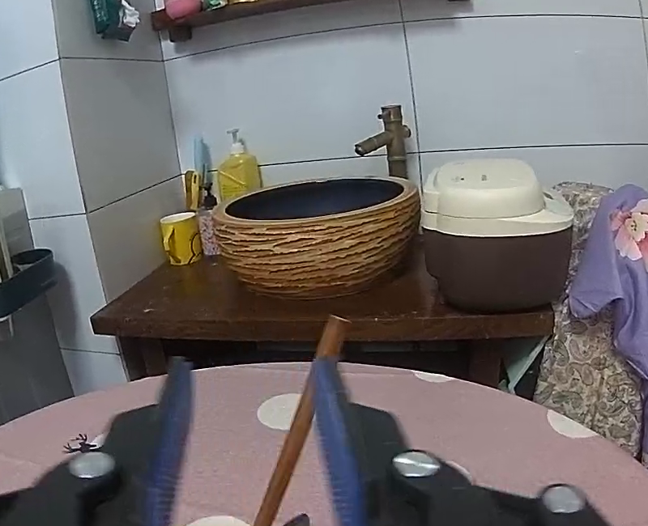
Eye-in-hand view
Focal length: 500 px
Q: farther from camera: the spot at pixel x=159, y=477 or the spot at pixel x=426, y=133? Tell me briefly.
A: the spot at pixel x=426, y=133
Q: Let me know the depth of the spot at pixel x=218, y=128. Tell me briefly.
A: Depth: 45.8 inches.
Q: Find the real distance, not the image one, between the spot at pixel x=389, y=44 and the spot at pixel x=610, y=107. Tell me briefly.
A: Around 21.4 inches, point to point.
Q: what is distance between the spot at pixel x=159, y=477 and the spot at pixel x=426, y=133
Tell me briefly.
A: Roughly 43.0 inches in a straight line.
Q: Measure the spot at pixel x=91, y=388 to the spot at pixel x=218, y=128, straight line. Tell me briefly.
A: About 27.0 inches.
Q: How far away from the viewer does the spot at pixel x=163, y=38 sit? Tell me briefly.
A: 43.7 inches or so.
Q: Find the distance between the spot at pixel x=610, y=107 and the camera. Tell me briefly.
A: About 38.6 inches.
Q: i need the depth for the spot at pixel x=91, y=388
Tell me briefly.
A: I'd say 39.3 inches.
